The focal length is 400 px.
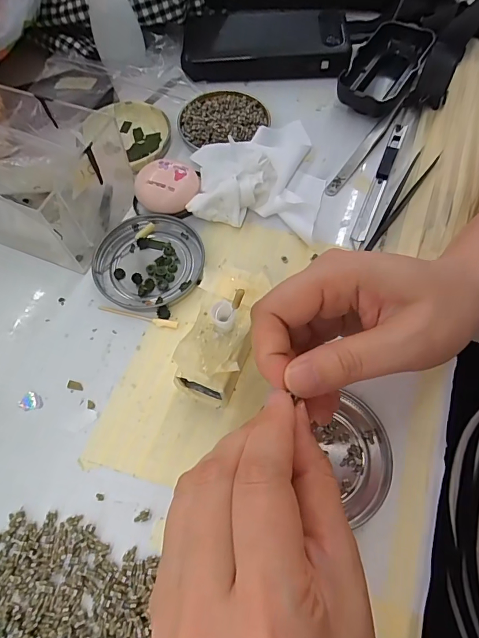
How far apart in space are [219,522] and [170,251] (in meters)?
0.21

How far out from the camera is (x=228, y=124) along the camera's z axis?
1.114 feet

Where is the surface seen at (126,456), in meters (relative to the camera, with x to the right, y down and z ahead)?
(-0.068, 0.082, 0.237)

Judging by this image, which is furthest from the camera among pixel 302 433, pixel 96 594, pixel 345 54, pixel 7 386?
pixel 345 54

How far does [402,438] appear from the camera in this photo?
0.785 ft

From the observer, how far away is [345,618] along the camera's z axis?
0.12 metres

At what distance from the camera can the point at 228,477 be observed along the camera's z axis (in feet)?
0.43

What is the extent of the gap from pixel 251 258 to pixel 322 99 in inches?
7.31

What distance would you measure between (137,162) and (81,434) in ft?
0.70

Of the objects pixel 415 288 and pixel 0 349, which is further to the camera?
pixel 0 349

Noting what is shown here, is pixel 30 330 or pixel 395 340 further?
pixel 30 330

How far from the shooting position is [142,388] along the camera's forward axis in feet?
0.84

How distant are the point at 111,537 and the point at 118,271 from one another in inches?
6.79

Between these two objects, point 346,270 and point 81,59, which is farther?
point 81,59

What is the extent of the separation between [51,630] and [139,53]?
449mm

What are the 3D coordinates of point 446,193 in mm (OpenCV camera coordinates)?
(161, -98, 308)

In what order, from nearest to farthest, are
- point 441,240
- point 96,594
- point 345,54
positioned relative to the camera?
point 96,594, point 441,240, point 345,54

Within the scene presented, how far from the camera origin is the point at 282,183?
12.45 inches

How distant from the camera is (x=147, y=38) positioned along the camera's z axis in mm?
402

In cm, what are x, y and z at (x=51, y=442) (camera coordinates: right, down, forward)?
(-11.5, 7.6, 24.3)

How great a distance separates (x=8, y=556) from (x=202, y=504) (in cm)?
15.7

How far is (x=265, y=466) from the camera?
0.13 m

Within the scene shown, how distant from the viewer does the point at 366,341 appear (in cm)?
16.9
